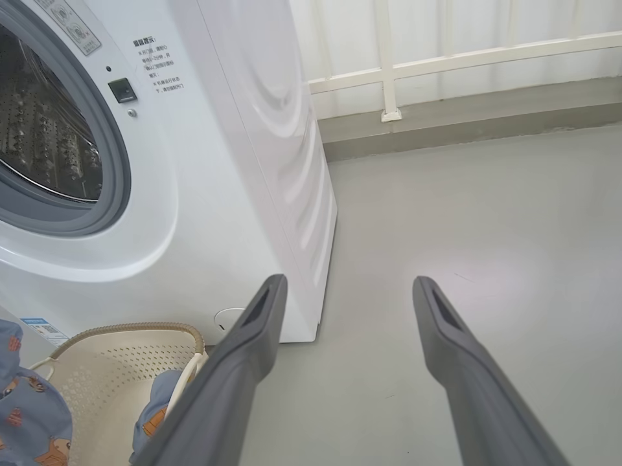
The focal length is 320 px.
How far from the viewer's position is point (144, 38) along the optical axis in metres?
0.290

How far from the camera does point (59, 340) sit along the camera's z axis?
2.229 feet

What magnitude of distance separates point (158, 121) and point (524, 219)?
72.9cm

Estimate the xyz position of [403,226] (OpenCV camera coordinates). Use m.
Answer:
(0.230, -0.016, 0.777)

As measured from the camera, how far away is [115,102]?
1.151ft

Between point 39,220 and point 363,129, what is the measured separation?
92.0cm

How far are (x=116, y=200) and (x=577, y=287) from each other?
2.405 ft

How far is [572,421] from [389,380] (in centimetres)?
24.5

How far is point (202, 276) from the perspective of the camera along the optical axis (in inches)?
19.02

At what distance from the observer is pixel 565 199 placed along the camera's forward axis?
2.295 ft

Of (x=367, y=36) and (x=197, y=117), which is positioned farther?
(x=367, y=36)

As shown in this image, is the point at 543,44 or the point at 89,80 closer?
the point at 89,80

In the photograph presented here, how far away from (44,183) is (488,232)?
83.5 centimetres

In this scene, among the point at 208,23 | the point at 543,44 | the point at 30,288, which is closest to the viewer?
the point at 208,23

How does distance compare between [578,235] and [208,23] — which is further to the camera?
[578,235]

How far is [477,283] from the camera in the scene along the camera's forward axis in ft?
1.925

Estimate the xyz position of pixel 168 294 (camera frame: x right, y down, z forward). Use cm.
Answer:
(-21.8, 9.5, 52.2)

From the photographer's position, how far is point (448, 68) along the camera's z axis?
3.383 ft

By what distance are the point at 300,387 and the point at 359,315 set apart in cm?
16.4

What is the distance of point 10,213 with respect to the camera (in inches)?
19.08

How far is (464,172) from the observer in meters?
0.893

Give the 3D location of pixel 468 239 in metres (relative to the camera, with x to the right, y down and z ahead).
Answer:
(0.348, 0.014, 0.686)

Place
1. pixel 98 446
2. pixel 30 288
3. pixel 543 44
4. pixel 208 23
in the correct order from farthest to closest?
pixel 543 44
pixel 30 288
pixel 98 446
pixel 208 23
